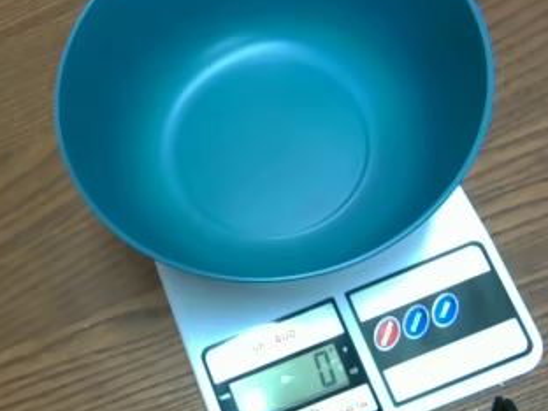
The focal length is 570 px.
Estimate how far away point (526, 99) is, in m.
0.309
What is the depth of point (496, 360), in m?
0.256
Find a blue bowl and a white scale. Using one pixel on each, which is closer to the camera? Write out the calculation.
Blue bowl: at (278, 71), depth ≈ 29.1 cm
White scale: at (334, 353), depth ≈ 26.4 cm
Comparison: 26.4 < 29.1
Closer: white scale
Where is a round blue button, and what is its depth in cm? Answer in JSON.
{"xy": [447, 308], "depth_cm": 26.3}
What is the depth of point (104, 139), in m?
0.257
